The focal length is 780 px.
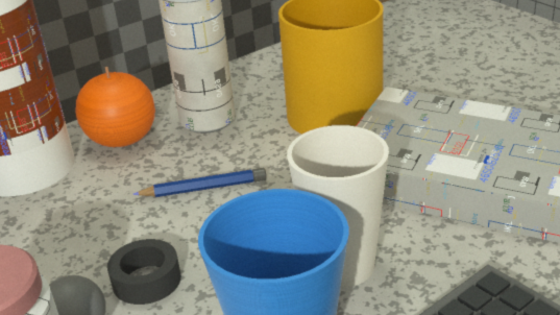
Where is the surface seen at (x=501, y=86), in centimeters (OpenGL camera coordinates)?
(21.9, 7.1, -77.3)

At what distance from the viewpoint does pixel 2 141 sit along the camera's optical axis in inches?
25.34

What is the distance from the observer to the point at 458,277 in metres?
0.543

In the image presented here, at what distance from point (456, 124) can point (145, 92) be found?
0.275 meters

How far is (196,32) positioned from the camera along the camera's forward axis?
0.679 meters

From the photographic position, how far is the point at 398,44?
2.853 feet

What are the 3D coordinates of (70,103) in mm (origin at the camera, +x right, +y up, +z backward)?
(-242, 62, -920)

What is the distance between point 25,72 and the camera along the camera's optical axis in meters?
0.629

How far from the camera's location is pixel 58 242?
61.3cm

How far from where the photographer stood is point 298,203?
19.32 inches

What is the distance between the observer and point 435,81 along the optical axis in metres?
0.790

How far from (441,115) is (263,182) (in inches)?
6.43

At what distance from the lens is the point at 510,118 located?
0.657 meters

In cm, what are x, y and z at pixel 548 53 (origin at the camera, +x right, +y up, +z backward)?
(28.4, 11.0, -82.5)
